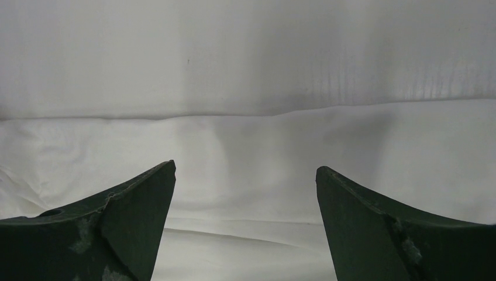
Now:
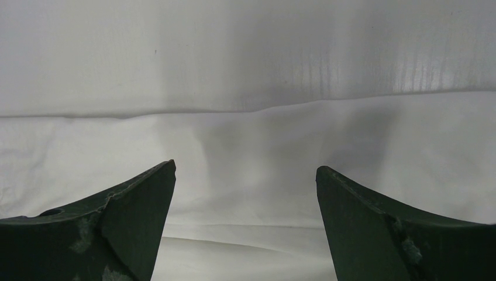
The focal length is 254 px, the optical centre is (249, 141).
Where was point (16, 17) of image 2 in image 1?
[66, 31]
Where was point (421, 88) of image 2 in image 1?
[431, 96]
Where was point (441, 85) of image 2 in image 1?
[450, 94]
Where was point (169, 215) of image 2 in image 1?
[193, 210]
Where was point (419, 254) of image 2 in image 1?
on the gripper
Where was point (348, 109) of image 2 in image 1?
[362, 114]
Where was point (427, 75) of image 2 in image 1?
[437, 84]
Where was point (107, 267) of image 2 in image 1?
on the gripper
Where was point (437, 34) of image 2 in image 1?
[446, 47]
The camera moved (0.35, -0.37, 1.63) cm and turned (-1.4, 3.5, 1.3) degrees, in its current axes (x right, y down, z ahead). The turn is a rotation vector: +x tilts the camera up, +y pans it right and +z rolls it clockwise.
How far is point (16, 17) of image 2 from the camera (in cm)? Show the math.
Same point in image 1: (66, 31)
Lens distortion: small
With the camera's turn undone = (66, 31) rotated by (1.4, -3.5, -1.3) degrees = (36, 23)
Shift in x = 36 - 16 = 20 px
Pixels from centre = 36 - 249 = -213 px
Depth = (focal length · move right - pixels from centre · move ahead) / shift = (254 · 0.35 - (-213) · 1.63) / 20 = (88.9 - (-347.19)) / 20 = 436.09 / 20 = 21.8 cm
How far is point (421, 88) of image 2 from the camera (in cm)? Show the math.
Same point in image 1: (431, 96)
Lens distortion: small
With the camera's turn undone = (431, 96) rotated by (1.4, -3.5, -1.3) degrees = (408, 88)
Shift in x = 408 - 421 = -13 px
Pixels from centre = 408 - 249 = 159 px
Depth = (focal length · move right - pixels from centre · move ahead) / shift = (254 · 0.35 - 159 · 1.63) / (-13) = (88.9 - 259.17) / (-13) = -170.27 / (-13) = 13.1 cm
